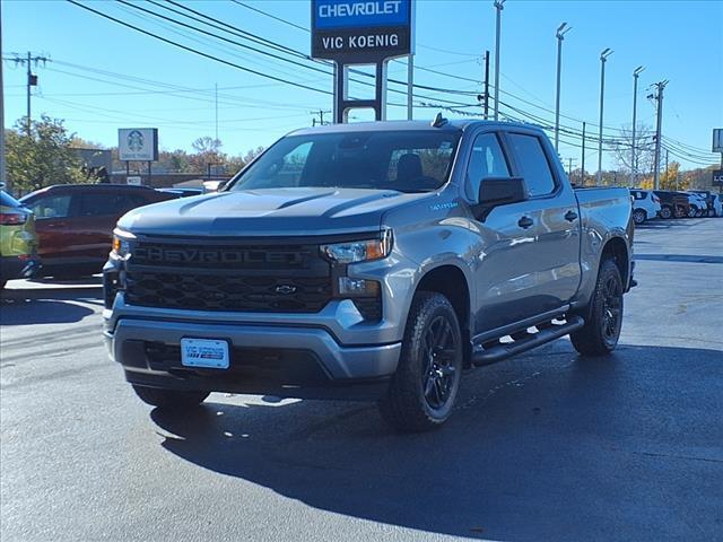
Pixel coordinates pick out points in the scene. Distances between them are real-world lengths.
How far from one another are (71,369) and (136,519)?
3792 mm

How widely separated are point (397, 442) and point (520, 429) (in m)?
0.90

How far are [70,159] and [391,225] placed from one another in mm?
39021

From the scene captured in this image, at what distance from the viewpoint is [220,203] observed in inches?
213

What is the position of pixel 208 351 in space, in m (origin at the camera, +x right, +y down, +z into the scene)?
(-0.87, 0.46, 4.85)

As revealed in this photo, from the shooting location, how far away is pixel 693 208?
58125 millimetres

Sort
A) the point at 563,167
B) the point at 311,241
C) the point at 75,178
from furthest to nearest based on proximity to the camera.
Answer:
the point at 75,178
the point at 563,167
the point at 311,241

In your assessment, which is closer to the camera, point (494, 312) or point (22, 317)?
point (494, 312)

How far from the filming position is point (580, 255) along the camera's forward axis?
7.66m

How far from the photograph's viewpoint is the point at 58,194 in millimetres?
14391

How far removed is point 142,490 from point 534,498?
209 centimetres

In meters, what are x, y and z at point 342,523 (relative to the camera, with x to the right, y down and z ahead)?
(-0.09, 1.23, 4.15)

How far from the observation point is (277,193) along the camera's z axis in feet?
19.1

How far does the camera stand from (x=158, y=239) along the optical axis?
16.6ft

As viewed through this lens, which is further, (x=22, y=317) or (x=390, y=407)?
(x=22, y=317)

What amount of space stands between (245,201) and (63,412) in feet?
7.13

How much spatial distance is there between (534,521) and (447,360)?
165cm

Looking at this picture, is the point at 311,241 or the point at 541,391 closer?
the point at 311,241

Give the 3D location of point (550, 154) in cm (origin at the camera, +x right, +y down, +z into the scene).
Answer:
(168, -104, 760)

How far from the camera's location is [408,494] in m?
4.51

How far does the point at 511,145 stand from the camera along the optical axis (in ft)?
22.8

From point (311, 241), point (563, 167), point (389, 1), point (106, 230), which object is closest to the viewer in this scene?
point (311, 241)

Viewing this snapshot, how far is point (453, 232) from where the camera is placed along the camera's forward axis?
219 inches
